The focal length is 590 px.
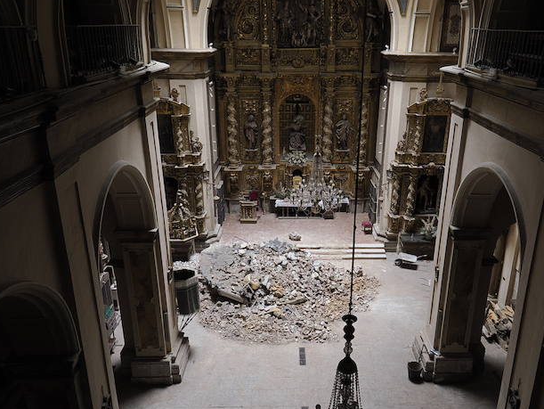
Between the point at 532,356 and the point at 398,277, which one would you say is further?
the point at 398,277

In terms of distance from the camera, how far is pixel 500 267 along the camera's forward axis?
13364 mm

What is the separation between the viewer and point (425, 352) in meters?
10.8

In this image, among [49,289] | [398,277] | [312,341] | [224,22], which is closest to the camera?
[49,289]

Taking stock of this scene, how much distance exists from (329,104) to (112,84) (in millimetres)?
13123

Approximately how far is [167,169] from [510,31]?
35.2 ft

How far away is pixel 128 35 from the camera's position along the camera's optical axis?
9.03 metres

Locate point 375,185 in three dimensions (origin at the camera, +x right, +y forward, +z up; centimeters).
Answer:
(336, 1884, 58)

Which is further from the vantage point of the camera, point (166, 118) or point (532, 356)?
point (166, 118)

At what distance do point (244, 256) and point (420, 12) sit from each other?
786 centimetres

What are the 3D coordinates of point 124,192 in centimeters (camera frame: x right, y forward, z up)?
(-228, 927, 16)

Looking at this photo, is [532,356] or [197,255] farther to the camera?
[197,255]

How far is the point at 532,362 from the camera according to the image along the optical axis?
6613 millimetres

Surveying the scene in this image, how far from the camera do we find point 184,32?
1609 cm

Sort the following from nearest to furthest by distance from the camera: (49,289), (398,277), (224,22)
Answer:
1. (49,289)
2. (398,277)
3. (224,22)

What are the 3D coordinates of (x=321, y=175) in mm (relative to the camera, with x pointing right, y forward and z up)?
(1750, 20257, 954)

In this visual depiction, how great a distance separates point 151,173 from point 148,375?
371 centimetres

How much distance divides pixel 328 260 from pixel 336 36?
7.48 meters

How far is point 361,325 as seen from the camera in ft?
41.6

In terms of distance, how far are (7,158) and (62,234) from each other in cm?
122

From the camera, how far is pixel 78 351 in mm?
6139

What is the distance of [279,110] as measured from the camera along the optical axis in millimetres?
20095

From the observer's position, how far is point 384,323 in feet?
41.9
